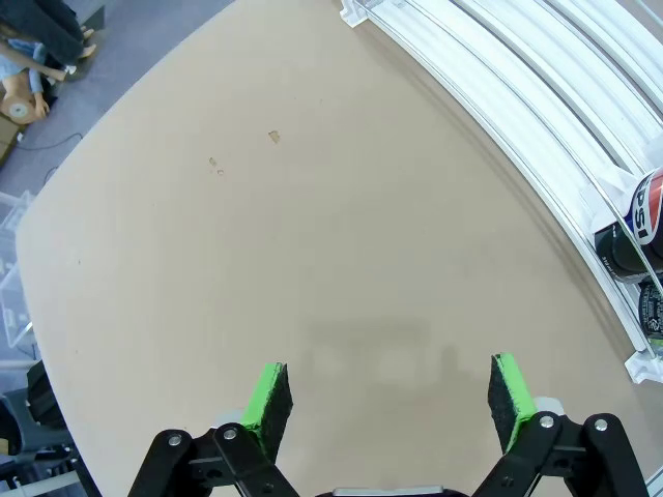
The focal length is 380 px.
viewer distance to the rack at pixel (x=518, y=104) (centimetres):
23.4
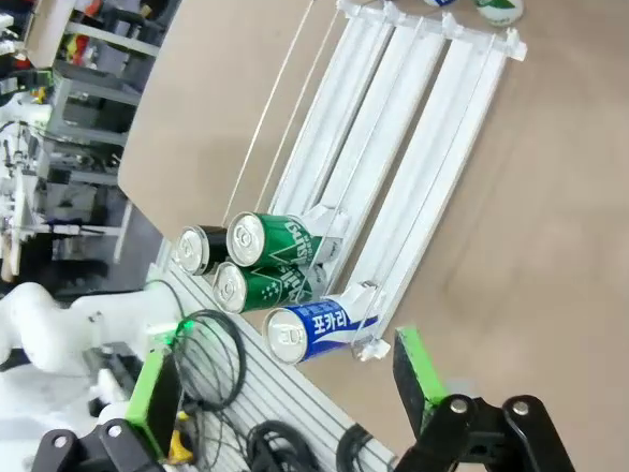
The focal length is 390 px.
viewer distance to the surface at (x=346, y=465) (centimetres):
60.2
